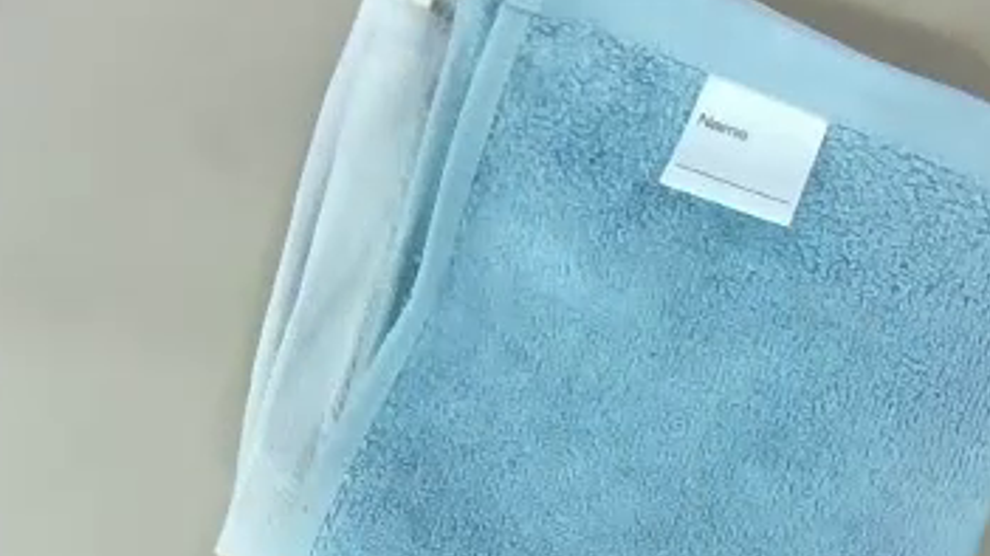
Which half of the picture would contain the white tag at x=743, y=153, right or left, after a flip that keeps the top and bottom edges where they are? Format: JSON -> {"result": "left"}
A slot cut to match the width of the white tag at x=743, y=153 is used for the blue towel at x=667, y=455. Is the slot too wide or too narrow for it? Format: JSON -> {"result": "too narrow"}
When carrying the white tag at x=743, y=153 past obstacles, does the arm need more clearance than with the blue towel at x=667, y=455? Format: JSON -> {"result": "no"}
